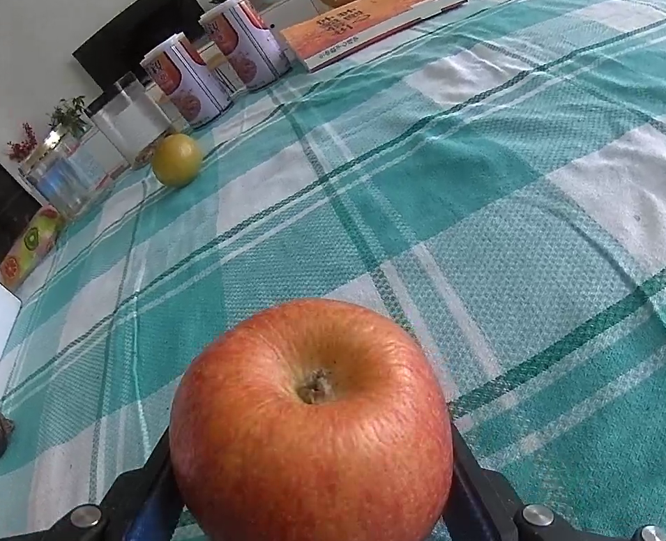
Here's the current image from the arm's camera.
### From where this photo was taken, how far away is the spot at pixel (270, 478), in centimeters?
It's roughly 6.5 centimeters from the lens.

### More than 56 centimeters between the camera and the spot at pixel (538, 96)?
no

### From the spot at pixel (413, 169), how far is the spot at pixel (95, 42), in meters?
About 2.949 meters, straight-line.

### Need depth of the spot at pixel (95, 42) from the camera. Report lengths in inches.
87.8 inches from the camera.

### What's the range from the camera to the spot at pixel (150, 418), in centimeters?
19.1 centimeters, roughly.

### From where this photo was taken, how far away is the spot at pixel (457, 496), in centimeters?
I'd say 8.0 centimeters.

